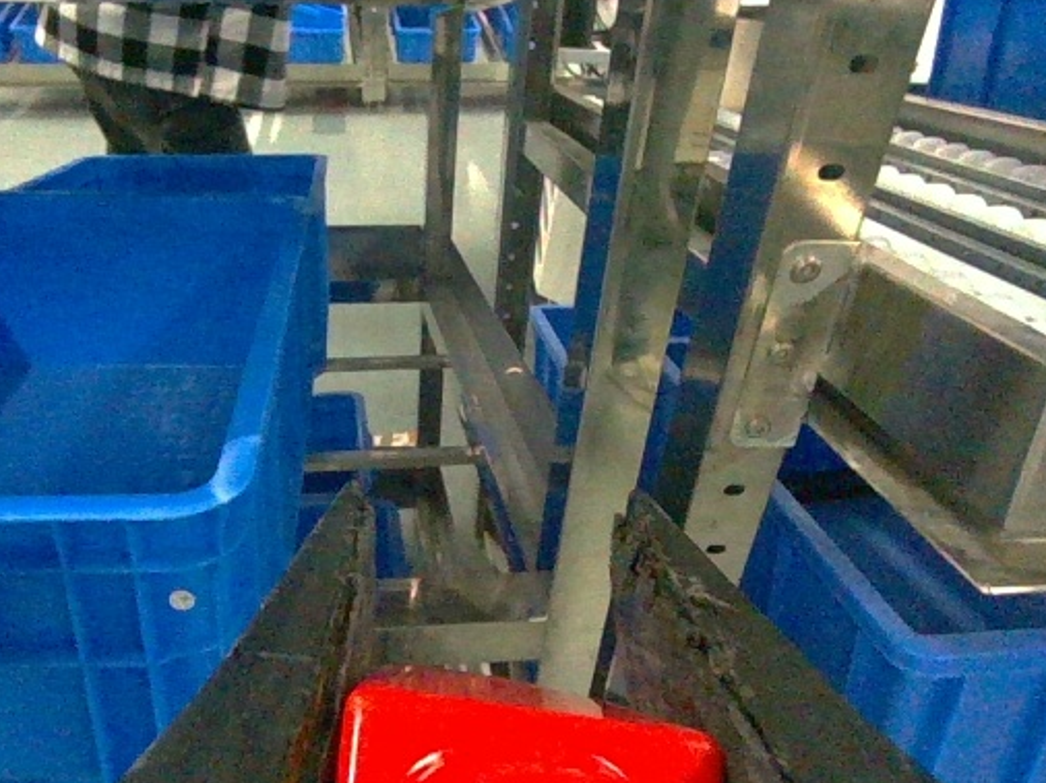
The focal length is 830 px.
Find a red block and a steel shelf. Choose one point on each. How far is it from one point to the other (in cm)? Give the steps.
Red block: pixel (521, 744), depth ≈ 6.8 cm
Steel shelf: pixel (815, 120), depth ≈ 36.0 cm
Difference across the image ≈ 20.7 cm
Depth difference = 36.0 - 6.8 = 29.2 cm
Distance = √(difference across the image² + depth difference²) = √(20.7² + 29.2²) = 35.8 cm
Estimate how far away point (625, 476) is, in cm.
43.7
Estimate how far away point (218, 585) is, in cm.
32.4
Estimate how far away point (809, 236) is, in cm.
39.2
